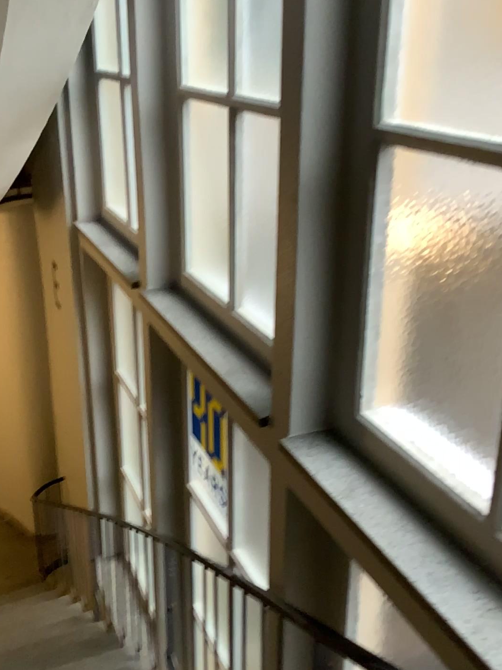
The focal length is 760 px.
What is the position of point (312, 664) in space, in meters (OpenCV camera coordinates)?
(0.20, 1.04, 2.41)

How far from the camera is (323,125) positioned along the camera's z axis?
211cm

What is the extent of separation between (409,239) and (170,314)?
1586 millimetres

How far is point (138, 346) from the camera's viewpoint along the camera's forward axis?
4234 mm

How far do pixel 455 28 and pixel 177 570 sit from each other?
3.24 meters

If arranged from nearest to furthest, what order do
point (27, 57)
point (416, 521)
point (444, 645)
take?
point (444, 645) < point (416, 521) < point (27, 57)

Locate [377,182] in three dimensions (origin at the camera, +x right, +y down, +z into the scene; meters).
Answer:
(0.35, -0.42, 2.09)

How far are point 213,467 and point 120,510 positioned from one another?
149cm

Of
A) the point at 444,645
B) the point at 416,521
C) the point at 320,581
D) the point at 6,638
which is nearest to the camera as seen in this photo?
the point at 444,645

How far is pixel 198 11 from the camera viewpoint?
11.4 feet

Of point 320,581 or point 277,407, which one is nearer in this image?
point 277,407

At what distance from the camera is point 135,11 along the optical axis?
135 inches

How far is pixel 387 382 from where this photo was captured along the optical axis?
233 centimetres

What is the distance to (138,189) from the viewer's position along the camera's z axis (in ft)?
12.4

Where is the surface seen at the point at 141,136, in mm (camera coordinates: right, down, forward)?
(-528, -963, 3647)

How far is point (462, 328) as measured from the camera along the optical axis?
185cm

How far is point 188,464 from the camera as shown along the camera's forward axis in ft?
13.2

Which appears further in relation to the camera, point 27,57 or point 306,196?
point 27,57

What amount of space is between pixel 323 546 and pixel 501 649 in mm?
1041

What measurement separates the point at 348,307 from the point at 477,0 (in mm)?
898

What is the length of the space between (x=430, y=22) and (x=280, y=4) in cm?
41

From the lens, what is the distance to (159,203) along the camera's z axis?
12.3 feet

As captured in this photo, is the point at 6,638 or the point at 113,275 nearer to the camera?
the point at 113,275
